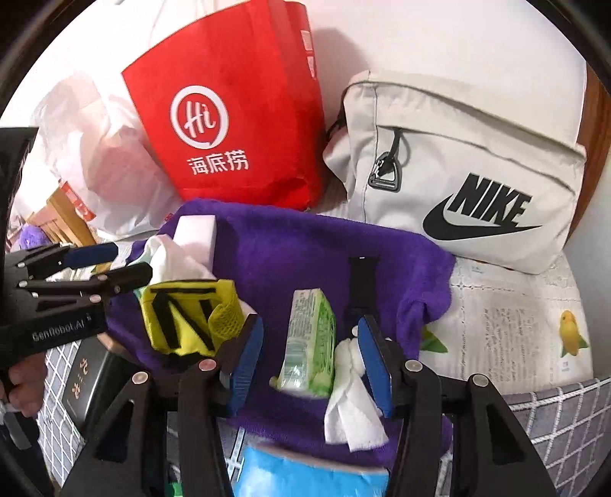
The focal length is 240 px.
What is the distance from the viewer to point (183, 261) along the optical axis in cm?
21.8

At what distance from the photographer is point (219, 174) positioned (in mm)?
276

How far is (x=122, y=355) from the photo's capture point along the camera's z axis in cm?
15.5

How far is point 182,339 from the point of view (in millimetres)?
194

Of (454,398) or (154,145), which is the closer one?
(454,398)

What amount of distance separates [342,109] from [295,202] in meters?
0.14

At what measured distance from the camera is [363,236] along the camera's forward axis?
0.24 meters

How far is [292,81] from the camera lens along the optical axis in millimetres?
180

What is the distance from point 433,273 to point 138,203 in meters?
0.42

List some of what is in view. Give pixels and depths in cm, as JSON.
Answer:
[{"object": "tissue pack", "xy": [311, 340], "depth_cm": 14.4}]

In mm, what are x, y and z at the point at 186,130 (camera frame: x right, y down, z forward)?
(-152, -158, 227)

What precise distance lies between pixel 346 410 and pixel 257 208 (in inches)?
9.22

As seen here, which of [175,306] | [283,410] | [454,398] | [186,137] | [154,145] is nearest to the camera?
[454,398]

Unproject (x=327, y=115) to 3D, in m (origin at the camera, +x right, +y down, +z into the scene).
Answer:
(0.024, -0.205, 0.289)

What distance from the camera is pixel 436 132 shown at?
0.17 m

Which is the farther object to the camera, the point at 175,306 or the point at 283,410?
the point at 175,306

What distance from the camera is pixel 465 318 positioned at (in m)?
0.19

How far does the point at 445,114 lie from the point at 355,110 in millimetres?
93
